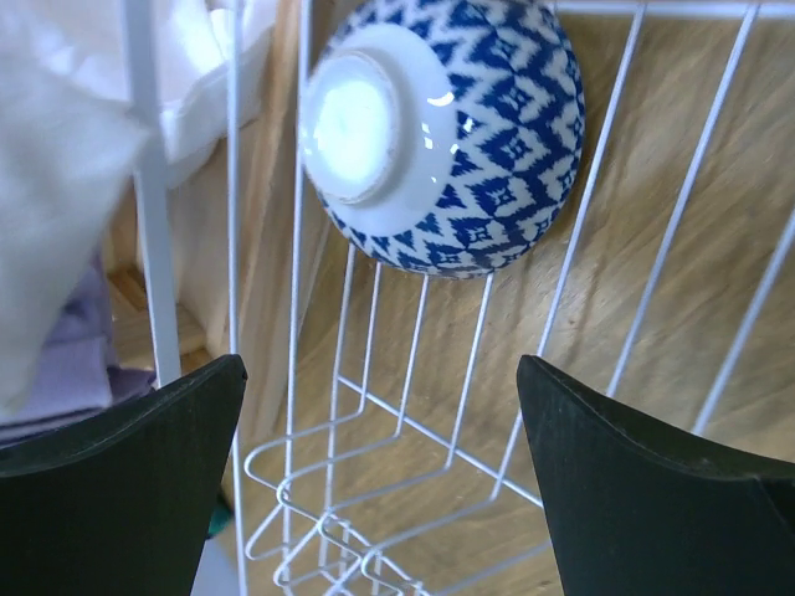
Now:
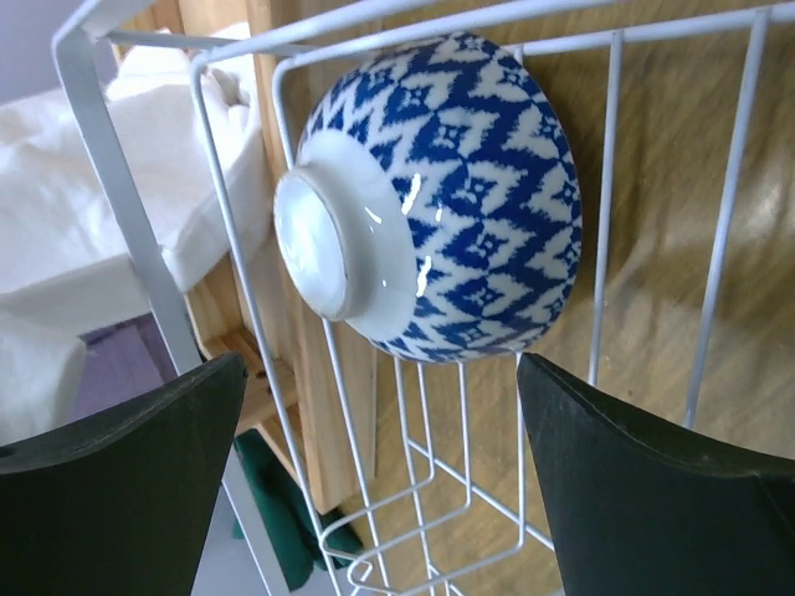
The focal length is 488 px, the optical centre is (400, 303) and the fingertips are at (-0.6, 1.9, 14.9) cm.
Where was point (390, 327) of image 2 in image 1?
[408, 216]
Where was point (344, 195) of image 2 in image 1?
[403, 80]
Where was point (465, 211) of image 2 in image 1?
[507, 115]
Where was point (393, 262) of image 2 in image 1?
[435, 149]
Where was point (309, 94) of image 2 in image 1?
[334, 5]
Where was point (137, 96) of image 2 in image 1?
out of view
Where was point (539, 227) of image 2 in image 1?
[554, 148]
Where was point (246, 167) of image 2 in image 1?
[255, 57]
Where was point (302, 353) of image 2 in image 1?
[248, 273]
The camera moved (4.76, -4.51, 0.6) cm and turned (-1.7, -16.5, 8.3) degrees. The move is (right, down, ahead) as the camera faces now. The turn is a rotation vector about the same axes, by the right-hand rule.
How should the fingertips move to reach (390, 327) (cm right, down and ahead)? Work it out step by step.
Match in image 1: (408, 216)
Lens distortion: small
With the camera's turn undone = (408, 216) rotated by (1.7, 16.5, -8.3) degrees = (538, 186)
Disparity in x = 538 - 390 = 148 px
Pixels from centre = 538 - 400 = 138 px
Depth = (focal length * move right - pixels from centre * move ahead) / disparity = (488 * 4.76 - 138 * 0.6) / 148 = (2322.88 - 82.8) / 148 = 2240.08 / 148 = 15.1 cm
Right of the camera = (x - centre x) * depth / focal length = (390 - 400) * 15.1 / 488 = -0.3 cm
Down from the camera = (y - centre y) * depth / focal length = (327 - 303) * 15.1 / 488 = 0.7 cm
From the fingertips = (right, down, depth) - fingertips = (-0.3, 0.7, 15.1) - (-0.6, 1.9, 14.9) = (0.3, -1.2, 0.2) cm
Would the fingertips close on that exact spot? maybe
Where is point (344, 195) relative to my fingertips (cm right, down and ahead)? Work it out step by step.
Match in image 1: (403, 80)
Lens distortion: small
With the camera's turn undone = (403, 80) rotated by (1.7, 16.5, -8.3) degrees = (513, 46)
Disparity in x = 513 - 344 = 169 px
Pixels from centre = 513 - 400 = 113 px
Depth = (focal length * move right - pixels from centre * move ahead) / disparity = (488 * 4.76 - 113 * 0.6) / 169 = (2322.88 - 67.8) / 169 = 2255.08 / 169 = 13.3 cm
Right of the camera = (x - centre x) * depth / focal length = (344 - 400) * 13.3 / 488 = -1.5 cm
Down from the camera = (y - centre y) * depth / focal length = (195 - 303) * 13.3 / 488 = -2.9 cm
From the fingertips = (right, down, depth) - fingertips = (-1.5, -2.9, 13.3) - (-0.6, 1.9, 14.9) = (-0.9, -4.8, -1.6) cm
Would the fingertips close on that exact spot? no
